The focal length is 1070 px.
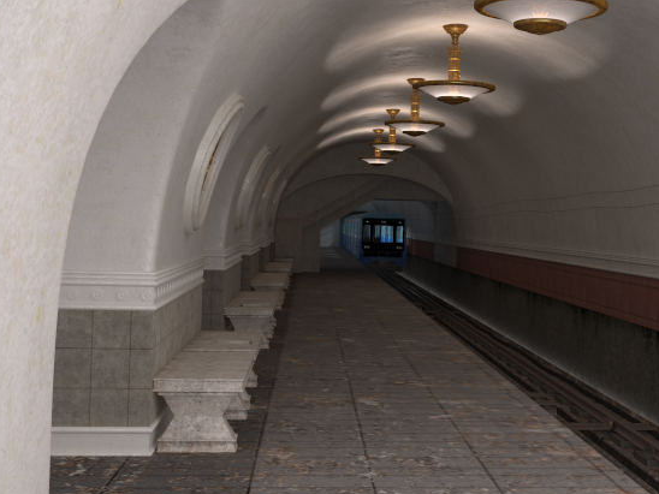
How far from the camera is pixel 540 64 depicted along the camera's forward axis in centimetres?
1369

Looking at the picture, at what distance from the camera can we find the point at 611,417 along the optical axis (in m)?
13.5

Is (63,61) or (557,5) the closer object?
(63,61)

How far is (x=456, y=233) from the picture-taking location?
108 ft

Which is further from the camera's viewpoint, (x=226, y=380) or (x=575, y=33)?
(x=575, y=33)

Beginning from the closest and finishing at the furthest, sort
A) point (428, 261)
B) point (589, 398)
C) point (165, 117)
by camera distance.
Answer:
point (165, 117)
point (589, 398)
point (428, 261)

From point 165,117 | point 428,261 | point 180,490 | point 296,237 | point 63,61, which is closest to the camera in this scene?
point 63,61

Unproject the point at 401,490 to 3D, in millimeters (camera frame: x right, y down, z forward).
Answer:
(432, 1459, 6440)

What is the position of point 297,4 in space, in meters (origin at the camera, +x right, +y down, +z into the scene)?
(-0.24, -1.87, 8.18)

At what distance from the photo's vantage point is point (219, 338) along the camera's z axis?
9.99 m

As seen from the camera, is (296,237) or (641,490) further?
(296,237)

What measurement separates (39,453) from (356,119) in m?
19.6

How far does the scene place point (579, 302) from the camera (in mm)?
17735

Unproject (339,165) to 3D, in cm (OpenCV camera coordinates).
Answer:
(31, -244, 3189)

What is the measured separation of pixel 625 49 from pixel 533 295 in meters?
11.3

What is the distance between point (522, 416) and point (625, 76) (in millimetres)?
4784

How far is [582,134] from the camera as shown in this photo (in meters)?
15.2

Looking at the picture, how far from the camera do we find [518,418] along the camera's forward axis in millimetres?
8849

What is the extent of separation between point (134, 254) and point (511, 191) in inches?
636

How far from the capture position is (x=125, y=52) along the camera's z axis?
4.67m

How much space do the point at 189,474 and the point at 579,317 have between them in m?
12.4

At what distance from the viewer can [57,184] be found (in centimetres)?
426

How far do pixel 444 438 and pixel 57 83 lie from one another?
4980 millimetres
